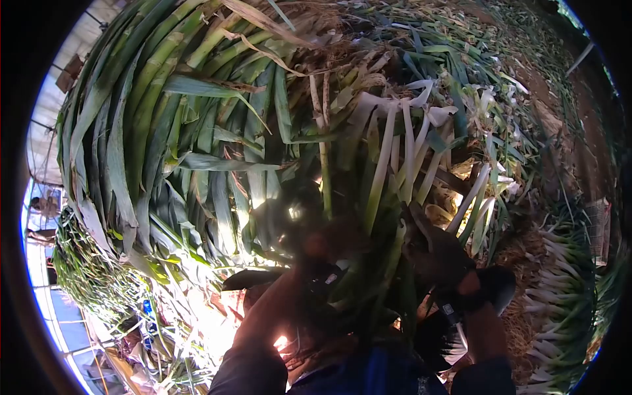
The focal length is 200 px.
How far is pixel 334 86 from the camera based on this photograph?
0.525 m

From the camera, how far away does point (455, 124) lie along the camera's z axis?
0.488 meters

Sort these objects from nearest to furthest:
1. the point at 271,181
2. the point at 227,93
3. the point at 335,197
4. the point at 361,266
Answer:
the point at 227,93 → the point at 361,266 → the point at 271,181 → the point at 335,197

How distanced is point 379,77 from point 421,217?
444mm

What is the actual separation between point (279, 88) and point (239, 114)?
0.372 feet

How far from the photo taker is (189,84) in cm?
23.9

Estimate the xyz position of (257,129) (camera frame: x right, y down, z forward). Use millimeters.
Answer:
(-154, -150, 390)

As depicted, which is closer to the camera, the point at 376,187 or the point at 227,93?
the point at 227,93

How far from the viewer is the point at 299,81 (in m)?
0.506

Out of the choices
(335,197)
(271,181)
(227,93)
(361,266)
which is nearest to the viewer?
(227,93)

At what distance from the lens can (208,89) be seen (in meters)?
0.261

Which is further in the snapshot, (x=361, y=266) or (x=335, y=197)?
(x=335, y=197)

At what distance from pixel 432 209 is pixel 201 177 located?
2.404 feet

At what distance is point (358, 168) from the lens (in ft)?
1.784

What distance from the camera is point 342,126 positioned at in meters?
0.555

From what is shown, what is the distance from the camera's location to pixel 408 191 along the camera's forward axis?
0.447 m

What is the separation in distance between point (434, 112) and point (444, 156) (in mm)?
161

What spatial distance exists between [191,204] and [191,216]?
1.05 inches

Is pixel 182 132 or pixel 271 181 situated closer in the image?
pixel 182 132

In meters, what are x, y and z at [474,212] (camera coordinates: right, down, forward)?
(0.400, 0.032, 0.449)

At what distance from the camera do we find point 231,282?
35.8cm

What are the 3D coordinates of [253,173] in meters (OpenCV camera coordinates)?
(-0.166, -0.059, 0.415)

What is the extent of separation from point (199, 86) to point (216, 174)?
0.663 ft
